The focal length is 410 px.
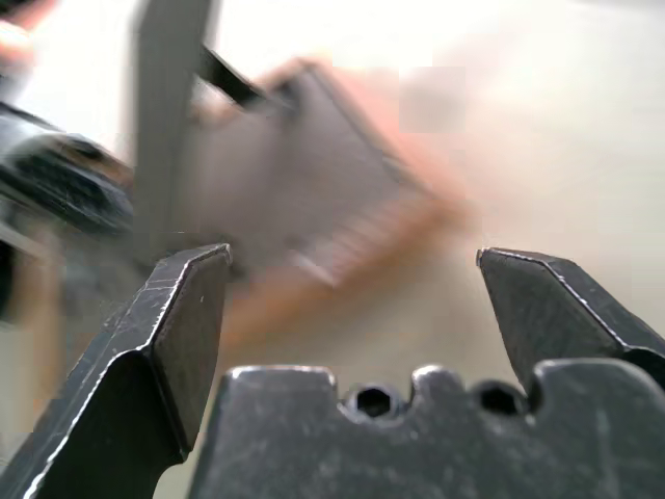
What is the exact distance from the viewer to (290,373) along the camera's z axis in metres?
0.055

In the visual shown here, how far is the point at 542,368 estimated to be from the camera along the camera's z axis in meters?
0.053

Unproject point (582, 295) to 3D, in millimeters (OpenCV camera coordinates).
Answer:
(42, 8, 67)

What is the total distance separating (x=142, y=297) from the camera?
2.63 inches

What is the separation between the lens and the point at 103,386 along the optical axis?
0.178ft

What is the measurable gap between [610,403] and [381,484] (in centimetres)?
3.0

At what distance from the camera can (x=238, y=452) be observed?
4.5 cm

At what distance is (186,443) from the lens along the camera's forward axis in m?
0.068

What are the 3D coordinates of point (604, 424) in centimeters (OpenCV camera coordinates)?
(3.2, 2.0, 4.7)

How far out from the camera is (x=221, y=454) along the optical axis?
4.5 cm

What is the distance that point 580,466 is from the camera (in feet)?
0.141

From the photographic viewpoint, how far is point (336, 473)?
43 mm

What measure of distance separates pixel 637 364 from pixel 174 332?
0.223ft

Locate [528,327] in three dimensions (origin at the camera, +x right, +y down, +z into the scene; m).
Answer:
(0.040, 0.016, 0.081)

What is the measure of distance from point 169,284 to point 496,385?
5.3cm

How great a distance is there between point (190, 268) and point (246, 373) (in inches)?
1.11

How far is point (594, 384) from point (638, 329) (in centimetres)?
1.6

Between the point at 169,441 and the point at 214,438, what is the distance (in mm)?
26
